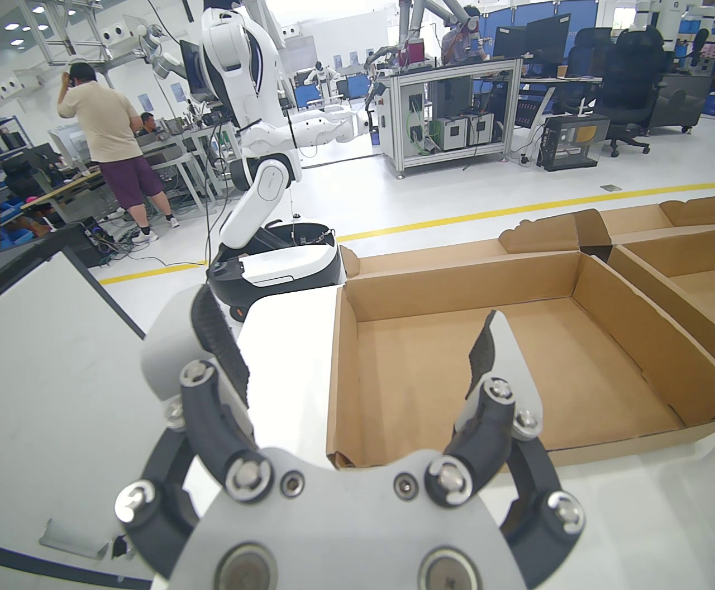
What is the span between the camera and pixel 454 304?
372 mm

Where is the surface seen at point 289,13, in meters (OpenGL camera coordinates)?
(-0.905, 4.432, -3.837)

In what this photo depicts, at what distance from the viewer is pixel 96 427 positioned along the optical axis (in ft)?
1.244

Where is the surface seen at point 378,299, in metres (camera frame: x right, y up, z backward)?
(0.043, -0.001, -0.377)

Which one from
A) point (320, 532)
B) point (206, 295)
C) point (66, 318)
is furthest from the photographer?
point (66, 318)

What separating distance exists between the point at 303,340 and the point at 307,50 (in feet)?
18.214

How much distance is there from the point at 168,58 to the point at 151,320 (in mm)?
2396

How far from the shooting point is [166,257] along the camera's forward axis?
7.844 ft

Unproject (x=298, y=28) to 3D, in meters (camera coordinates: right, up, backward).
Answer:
(-0.772, 4.239, -3.915)

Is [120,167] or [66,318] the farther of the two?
[120,167]

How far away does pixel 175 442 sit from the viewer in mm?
75

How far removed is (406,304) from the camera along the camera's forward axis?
377 millimetres

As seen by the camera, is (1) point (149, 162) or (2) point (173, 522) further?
(1) point (149, 162)

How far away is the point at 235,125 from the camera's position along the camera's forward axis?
940 mm

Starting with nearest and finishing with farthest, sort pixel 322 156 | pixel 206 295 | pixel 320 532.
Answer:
pixel 320 532 → pixel 206 295 → pixel 322 156

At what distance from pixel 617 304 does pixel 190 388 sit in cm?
40.5

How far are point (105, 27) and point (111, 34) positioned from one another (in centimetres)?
15.9

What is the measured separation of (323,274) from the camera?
4.385ft

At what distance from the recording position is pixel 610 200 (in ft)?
6.265

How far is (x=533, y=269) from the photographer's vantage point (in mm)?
345

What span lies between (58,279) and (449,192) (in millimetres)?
2587

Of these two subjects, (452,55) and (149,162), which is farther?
(149,162)

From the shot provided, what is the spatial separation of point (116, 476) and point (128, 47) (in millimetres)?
4576
